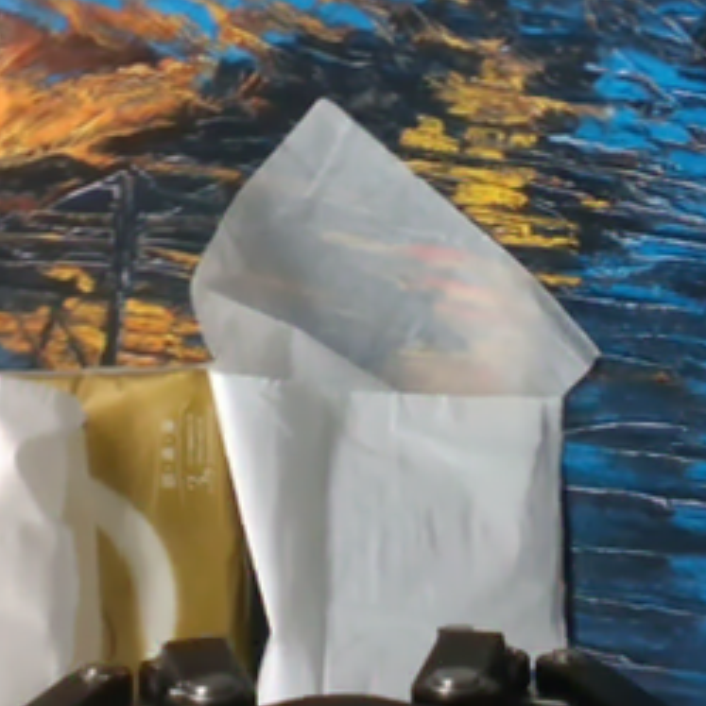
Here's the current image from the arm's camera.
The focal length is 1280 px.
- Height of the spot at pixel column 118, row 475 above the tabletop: 0.056 meters
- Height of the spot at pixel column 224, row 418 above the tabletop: 0.052 meters
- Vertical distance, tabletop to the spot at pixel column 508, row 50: 0.000 meters
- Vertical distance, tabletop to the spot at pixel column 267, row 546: 0.048 meters
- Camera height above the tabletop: 0.426 meters
